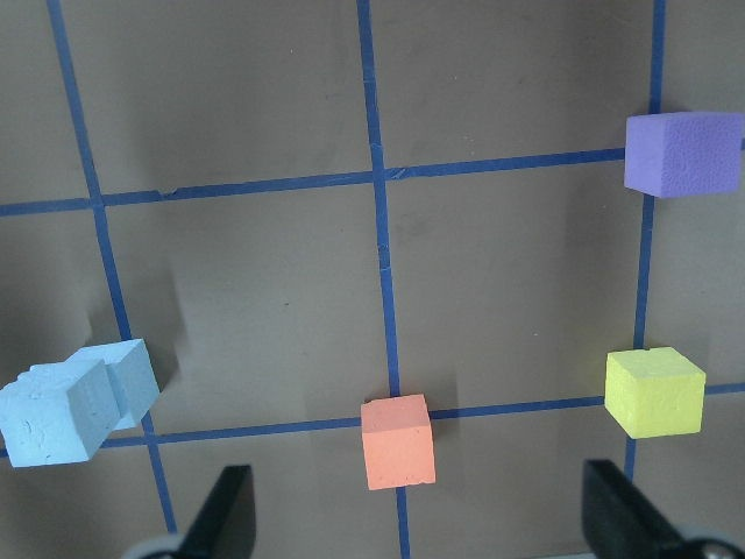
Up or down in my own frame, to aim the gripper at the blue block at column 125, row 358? down
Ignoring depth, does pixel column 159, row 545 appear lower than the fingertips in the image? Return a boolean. true
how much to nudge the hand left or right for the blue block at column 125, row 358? left: 22.7 cm
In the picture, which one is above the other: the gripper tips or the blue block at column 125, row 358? the blue block at column 125, row 358
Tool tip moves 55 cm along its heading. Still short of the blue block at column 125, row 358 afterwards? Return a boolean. false
